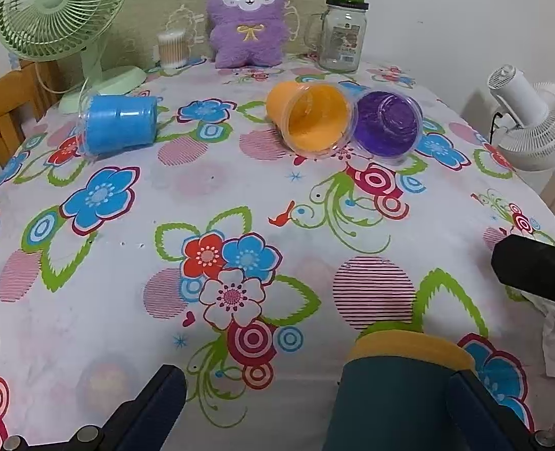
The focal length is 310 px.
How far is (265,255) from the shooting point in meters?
0.214

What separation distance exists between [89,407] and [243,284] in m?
0.127

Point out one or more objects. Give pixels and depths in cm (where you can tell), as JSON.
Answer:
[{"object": "white fan", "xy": [535, 121], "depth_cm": 54.4}, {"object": "purple plush", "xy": [248, 17], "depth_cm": 45.1}, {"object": "green fan", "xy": [61, 9]}, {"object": "flowered tablecloth", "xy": [107, 310], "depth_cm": 18.2}, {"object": "glass jar", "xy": [343, 32]}]

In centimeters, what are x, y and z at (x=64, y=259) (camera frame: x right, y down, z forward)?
(-17.6, 1.9, 21.3)

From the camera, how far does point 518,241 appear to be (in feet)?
0.285

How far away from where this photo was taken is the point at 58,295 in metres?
0.189

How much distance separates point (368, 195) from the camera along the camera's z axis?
0.261m

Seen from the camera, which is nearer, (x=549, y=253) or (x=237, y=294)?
(x=549, y=253)

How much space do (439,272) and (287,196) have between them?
134 millimetres

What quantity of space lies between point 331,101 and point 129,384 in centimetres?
29.0

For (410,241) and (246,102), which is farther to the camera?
(246,102)

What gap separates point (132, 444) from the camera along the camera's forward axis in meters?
0.064

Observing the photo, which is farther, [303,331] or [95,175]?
[95,175]

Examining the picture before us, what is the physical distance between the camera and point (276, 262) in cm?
21.0

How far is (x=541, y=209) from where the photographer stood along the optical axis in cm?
27.6

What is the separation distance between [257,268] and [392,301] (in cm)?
9.2

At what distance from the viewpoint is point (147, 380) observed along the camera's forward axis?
15.1cm

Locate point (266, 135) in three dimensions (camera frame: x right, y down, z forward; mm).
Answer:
(-13, -97, 329)
